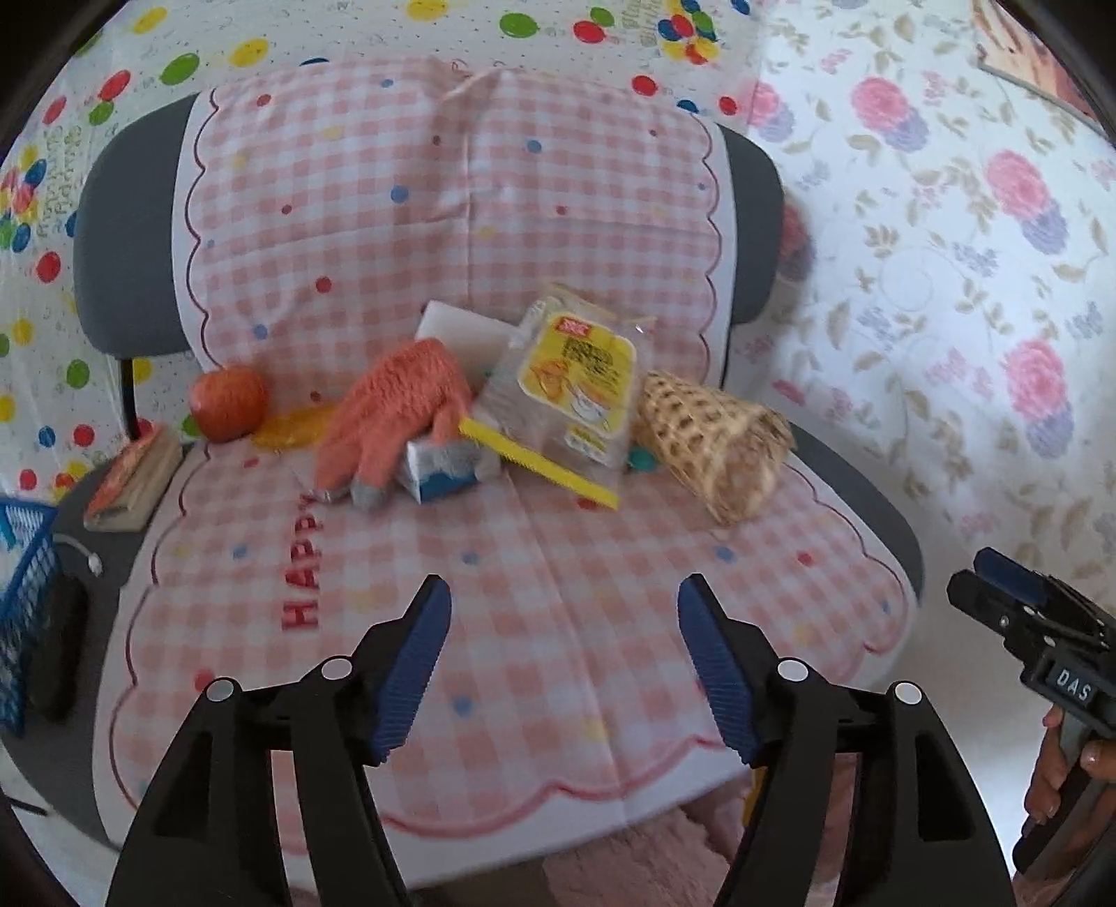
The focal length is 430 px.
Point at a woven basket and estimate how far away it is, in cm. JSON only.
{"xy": [719, 444], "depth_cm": 26.6}
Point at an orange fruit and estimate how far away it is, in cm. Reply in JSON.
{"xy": [229, 403], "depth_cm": 28.8}
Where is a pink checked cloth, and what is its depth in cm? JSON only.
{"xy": [559, 628], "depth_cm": 20.8}
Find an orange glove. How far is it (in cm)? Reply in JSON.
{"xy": [398, 419], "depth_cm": 25.1}
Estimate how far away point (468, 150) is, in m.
0.292
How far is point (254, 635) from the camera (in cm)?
17.2
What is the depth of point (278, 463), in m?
0.286
